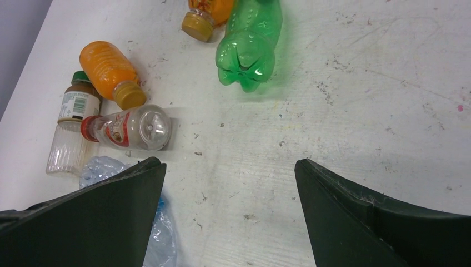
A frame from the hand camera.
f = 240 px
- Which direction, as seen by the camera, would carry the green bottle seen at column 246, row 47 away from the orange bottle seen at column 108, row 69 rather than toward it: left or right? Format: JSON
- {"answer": "right"}
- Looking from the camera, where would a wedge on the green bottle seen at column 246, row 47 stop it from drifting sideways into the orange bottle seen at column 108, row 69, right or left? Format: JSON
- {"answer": "left"}
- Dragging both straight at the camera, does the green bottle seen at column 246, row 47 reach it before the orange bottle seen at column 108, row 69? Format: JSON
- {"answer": "yes"}
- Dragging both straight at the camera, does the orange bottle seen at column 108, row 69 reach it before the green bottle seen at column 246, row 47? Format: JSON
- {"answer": "no"}
